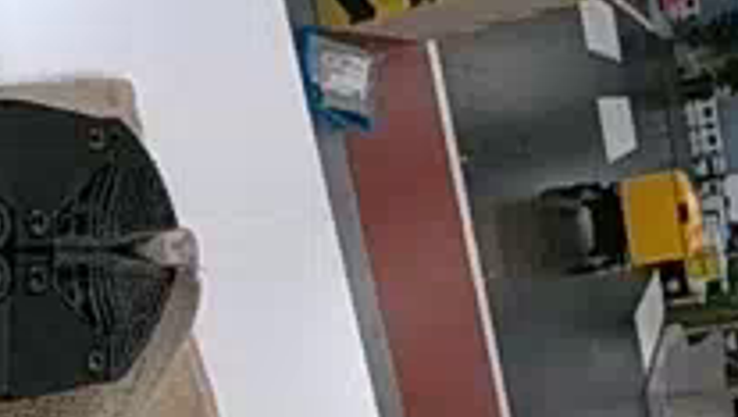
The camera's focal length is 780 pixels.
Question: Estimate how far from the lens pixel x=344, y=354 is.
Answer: About 20.5 inches.

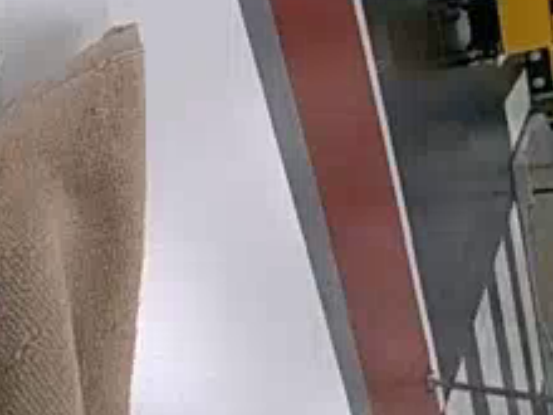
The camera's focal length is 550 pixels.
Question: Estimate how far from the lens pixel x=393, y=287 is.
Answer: About 115.5 inches.

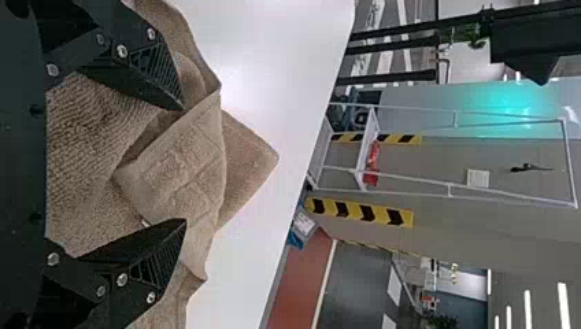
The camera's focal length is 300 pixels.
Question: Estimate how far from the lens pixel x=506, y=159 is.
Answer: About 74.2 inches.

